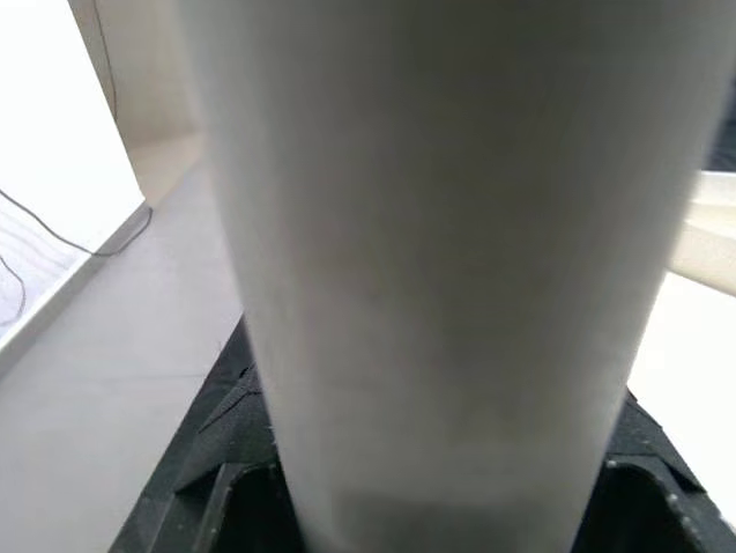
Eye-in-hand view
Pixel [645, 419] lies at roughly 3 in from the camera.
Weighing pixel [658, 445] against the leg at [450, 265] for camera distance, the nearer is the leg at [450, 265].
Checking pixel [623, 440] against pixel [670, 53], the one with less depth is pixel [670, 53].
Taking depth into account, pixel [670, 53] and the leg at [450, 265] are 1 in apart.
